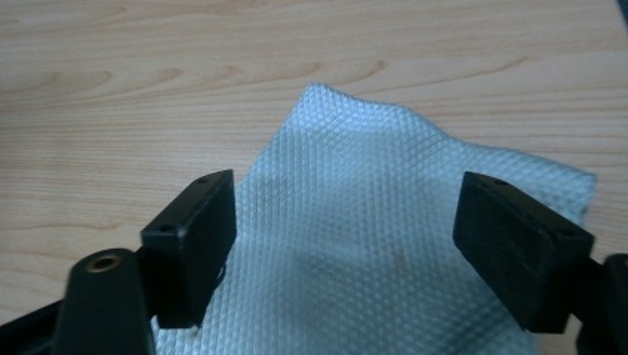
Does the gap between the lens and the fabric located at <371, 222> exceed 9.3 in? (yes/no)
Answer:
no
The point at <381, 46> or the point at <333, 256>: which one is farther away from the camera?
Answer:
the point at <381, 46>
How far are the fabric located at <371, 222> and the point at <381, 46> from each other? [inches] Roughly is fine.
Answer:
approximately 4 in
The point at <338, 163> from the point at <194, 48>, distance? [inches] Roughly is fine.
Answer:
approximately 5 in
I want to know how far the point at <224, 286> is from the camera. [inches] Roughly is fine.
Answer:
approximately 4 in
Roughly how far is the point at <285, 27> from the point at <535, 261> in the actual scene? [inches] Roughly is fine.
Answer:
approximately 7 in
